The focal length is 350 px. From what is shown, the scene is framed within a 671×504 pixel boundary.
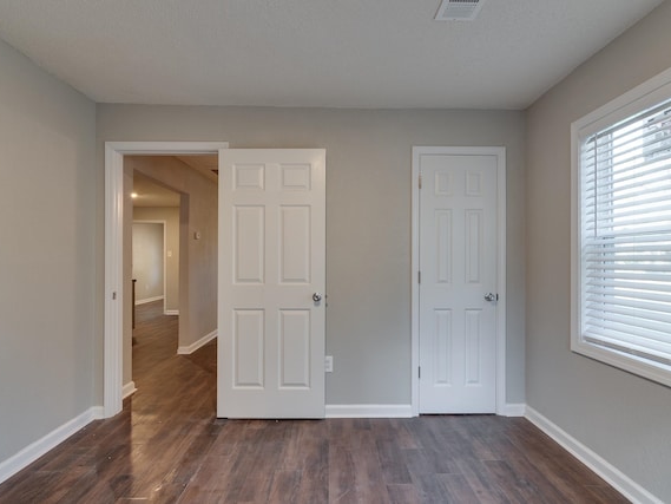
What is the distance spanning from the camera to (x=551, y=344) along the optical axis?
2423 millimetres

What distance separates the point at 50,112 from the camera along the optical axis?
231 cm

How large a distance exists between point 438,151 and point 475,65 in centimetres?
72

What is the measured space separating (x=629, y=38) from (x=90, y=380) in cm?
410

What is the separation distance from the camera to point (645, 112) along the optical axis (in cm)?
171

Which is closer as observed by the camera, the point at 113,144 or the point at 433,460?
the point at 433,460

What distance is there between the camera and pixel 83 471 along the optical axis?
2.04m

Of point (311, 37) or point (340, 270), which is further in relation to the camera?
point (340, 270)

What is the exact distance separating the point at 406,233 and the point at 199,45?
185 centimetres

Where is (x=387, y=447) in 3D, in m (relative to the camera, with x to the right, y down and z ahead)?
(0.34, 1.28, 2.26)

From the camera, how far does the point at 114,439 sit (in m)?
2.39

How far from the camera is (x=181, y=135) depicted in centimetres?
275

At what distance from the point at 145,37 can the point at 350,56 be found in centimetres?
113

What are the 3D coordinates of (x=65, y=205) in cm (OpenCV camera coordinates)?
(-188, -32, 244)

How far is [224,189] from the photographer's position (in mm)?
2686

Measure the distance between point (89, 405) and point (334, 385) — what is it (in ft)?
6.13

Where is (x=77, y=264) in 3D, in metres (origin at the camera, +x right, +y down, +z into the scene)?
(-1.88, 0.09, 2.55)

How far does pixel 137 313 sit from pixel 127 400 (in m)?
5.23

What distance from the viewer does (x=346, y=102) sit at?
265 cm

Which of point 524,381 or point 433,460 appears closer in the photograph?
point 433,460

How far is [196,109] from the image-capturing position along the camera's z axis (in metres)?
2.75
